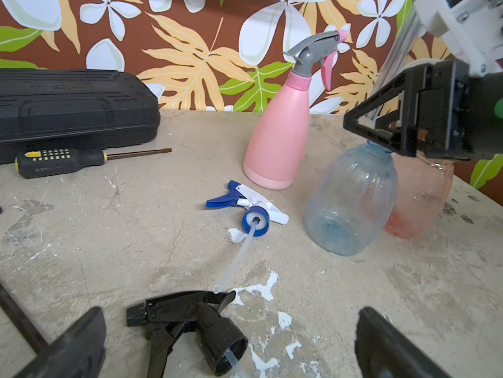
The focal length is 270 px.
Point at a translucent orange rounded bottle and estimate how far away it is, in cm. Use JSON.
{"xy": [426, 176], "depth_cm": 33.0}
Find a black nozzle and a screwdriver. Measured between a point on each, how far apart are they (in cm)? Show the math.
Black nozzle: at (221, 336), depth ≈ 19.1 cm
Screwdriver: at (37, 163), depth ≈ 30.2 cm
Offset in the image plane ≈ 24.6 cm
Depth offset = 30.2 - 19.1 = 11.1 cm
Straight-line distance = √(offset in the image plane² + depth offset²) = √(24.6² + 11.1²) = 27.0 cm
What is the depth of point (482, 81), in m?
0.20
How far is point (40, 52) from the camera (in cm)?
44.3
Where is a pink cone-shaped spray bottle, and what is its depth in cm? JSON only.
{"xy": [273, 158], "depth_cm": 37.2}
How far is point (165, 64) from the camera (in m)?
0.53
